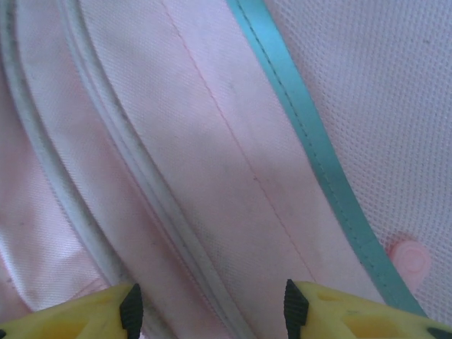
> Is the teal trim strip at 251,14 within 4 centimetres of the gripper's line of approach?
no
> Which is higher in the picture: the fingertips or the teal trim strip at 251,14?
In the picture, the teal trim strip at 251,14 appears higher than the fingertips.
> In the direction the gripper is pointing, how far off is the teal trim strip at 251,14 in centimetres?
Around 4.5 centimetres to go.
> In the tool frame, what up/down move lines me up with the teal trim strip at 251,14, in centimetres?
Go 7.9 centimetres up.
